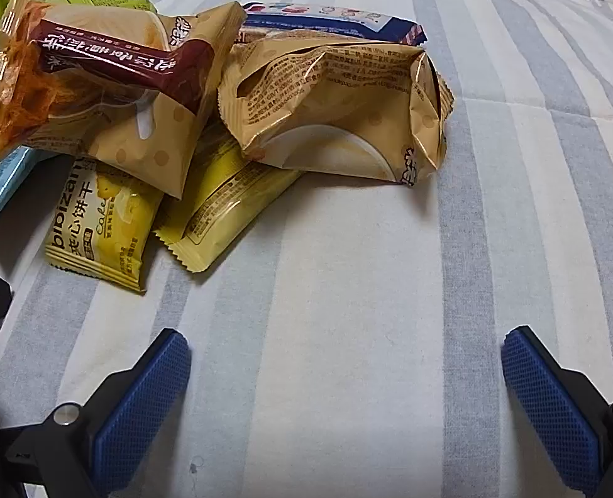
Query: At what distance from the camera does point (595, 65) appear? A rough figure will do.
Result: 18cm.
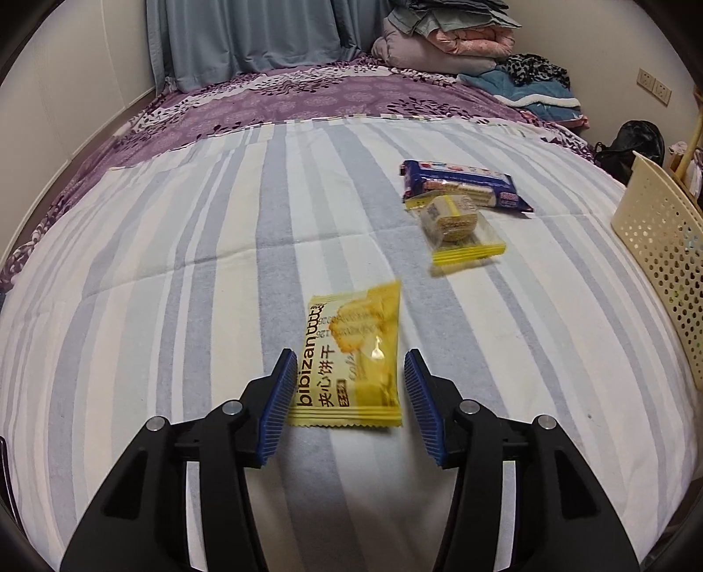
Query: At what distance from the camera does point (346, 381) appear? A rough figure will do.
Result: 11cm.
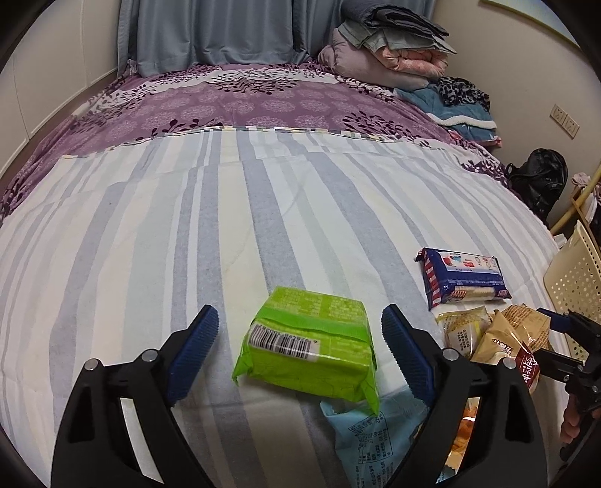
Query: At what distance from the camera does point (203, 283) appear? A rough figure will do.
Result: 16cm.
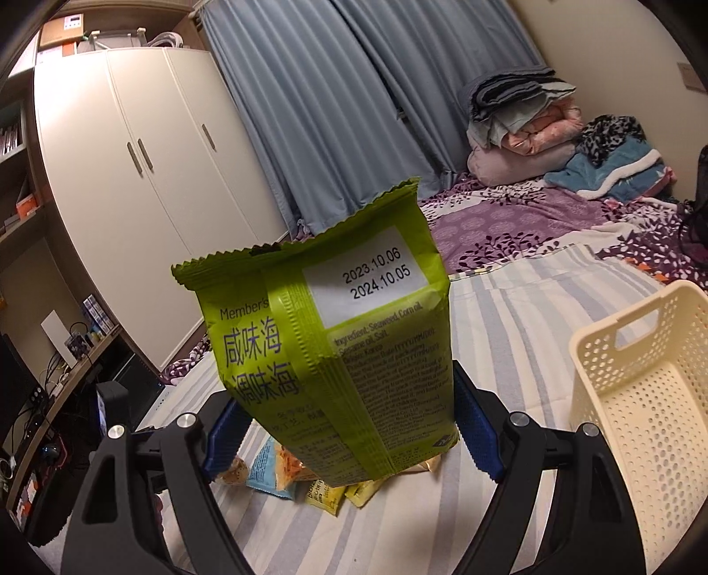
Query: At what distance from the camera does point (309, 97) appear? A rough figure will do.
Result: 124cm.
